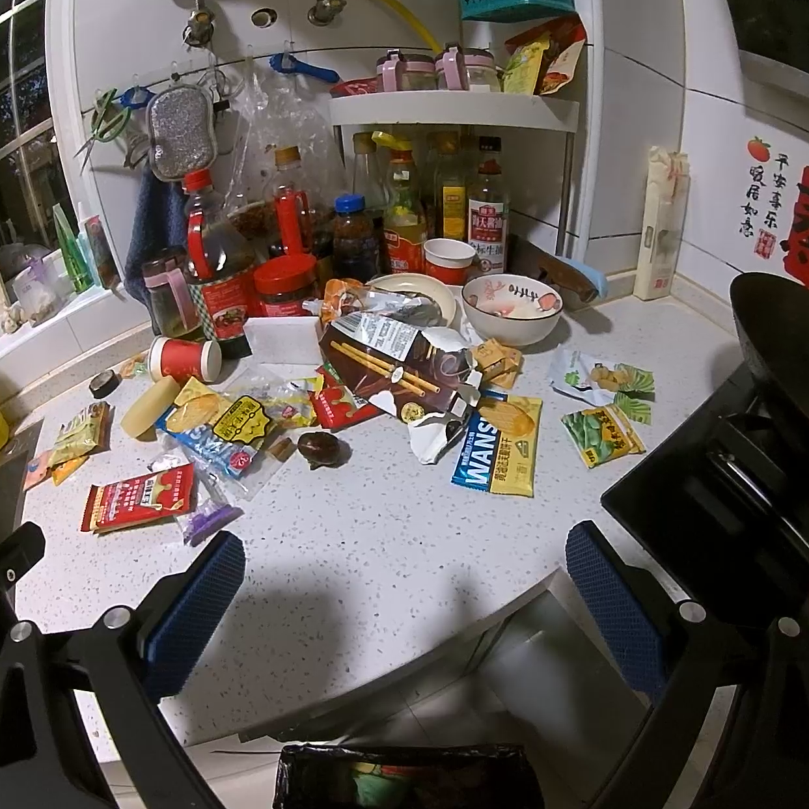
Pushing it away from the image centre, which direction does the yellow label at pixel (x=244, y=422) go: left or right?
left
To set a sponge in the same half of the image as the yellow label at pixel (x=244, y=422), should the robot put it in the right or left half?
left
